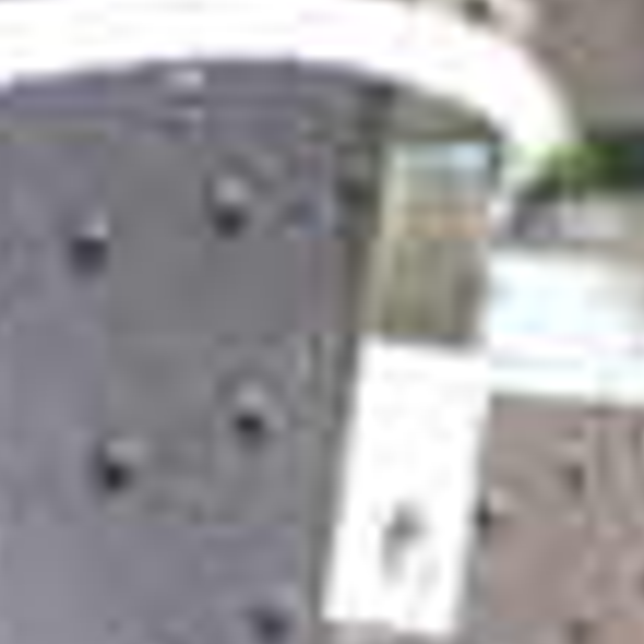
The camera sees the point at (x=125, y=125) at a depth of 0.182 m.
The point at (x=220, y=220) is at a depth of 0.195 m.
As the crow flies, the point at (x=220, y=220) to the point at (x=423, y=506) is 0.053 m.
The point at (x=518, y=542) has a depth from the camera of 0.235 m.
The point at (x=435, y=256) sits 0.214 m from the camera.
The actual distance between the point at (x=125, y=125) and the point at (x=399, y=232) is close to 0.052 m.
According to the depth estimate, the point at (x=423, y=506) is 0.216 m from the camera.
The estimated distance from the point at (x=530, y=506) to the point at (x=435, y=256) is 0.046 m.
